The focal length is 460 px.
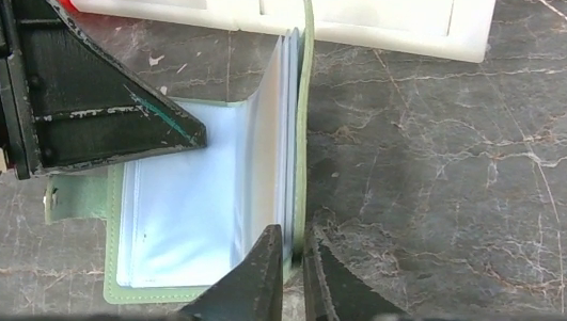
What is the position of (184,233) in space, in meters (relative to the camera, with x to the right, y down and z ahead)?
(-0.050, 0.037, 0.233)

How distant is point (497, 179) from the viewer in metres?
0.192

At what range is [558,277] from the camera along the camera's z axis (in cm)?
17.1

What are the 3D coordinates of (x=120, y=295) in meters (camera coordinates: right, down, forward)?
(-0.084, 0.070, 0.236)

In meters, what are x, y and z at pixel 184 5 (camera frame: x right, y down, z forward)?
(-0.052, -0.081, 0.248)

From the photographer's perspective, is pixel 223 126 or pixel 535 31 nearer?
pixel 535 31

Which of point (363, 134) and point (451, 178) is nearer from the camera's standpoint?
point (451, 178)

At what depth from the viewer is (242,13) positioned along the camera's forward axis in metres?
0.230

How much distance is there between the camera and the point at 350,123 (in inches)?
8.92

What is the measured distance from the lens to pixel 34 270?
0.262 m

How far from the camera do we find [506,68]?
21.0 centimetres

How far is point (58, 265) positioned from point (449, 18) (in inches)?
9.27

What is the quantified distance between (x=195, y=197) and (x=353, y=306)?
0.165 m

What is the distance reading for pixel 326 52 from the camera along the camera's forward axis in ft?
0.811

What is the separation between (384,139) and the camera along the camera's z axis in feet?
0.713

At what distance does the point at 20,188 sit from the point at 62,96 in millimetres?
123

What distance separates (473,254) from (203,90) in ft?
0.552

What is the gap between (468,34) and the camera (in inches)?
7.23

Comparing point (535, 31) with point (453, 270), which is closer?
point (453, 270)

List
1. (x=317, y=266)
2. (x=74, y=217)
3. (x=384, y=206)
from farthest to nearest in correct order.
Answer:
1. (x=74, y=217)
2. (x=384, y=206)
3. (x=317, y=266)

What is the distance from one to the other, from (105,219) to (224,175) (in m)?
0.073

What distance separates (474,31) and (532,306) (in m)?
0.109

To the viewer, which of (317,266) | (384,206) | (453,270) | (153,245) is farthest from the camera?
(153,245)
